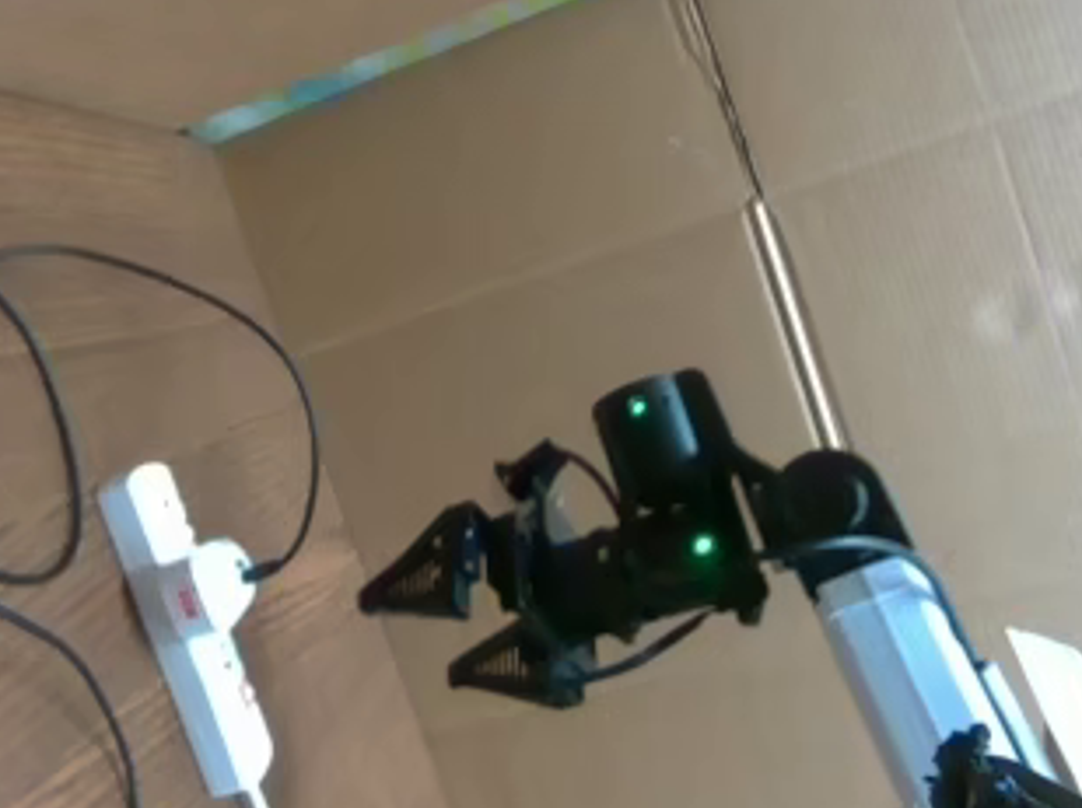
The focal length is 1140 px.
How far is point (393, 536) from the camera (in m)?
1.081
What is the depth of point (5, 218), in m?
0.677
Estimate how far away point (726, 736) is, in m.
1.031
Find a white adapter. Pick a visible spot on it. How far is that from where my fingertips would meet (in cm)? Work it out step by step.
Where the fingertips would meet: pixel (387, 799), depth ≈ 9.5 cm
White adapter: pixel (190, 585), depth ≈ 65.9 cm
Ahead = object depth - fingertip depth = 65.9 - 9.5 = 56.4 cm
Right of the fingertips ≈ -11.9 cm
Down from the fingertips ≈ 7.5 cm
Distance = √(ahead² + right² + down²) = √(56.4² + (-11.9)² + 7.5²) = 58.1 cm
